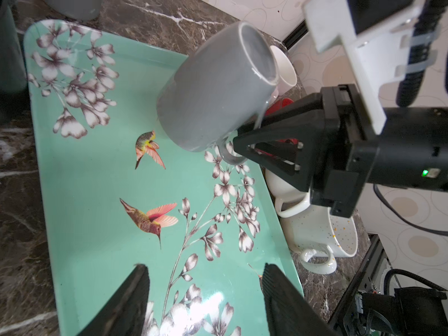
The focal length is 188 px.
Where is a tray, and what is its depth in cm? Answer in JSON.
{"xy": [86, 189], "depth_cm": 19.4}
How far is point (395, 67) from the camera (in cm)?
11.1
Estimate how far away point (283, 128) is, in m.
0.15
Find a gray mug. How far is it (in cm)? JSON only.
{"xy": [210, 89], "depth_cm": 15.5}
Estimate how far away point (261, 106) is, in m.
0.16
